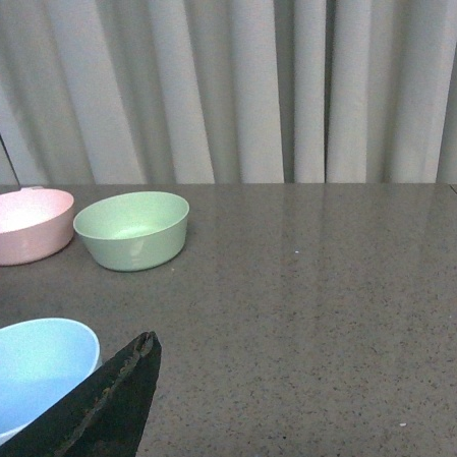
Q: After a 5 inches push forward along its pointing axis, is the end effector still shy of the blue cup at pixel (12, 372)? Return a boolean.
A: false
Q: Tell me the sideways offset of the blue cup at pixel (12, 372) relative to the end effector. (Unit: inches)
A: left: 6.4
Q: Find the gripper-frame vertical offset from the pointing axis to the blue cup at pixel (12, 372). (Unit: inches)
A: down: 4.2
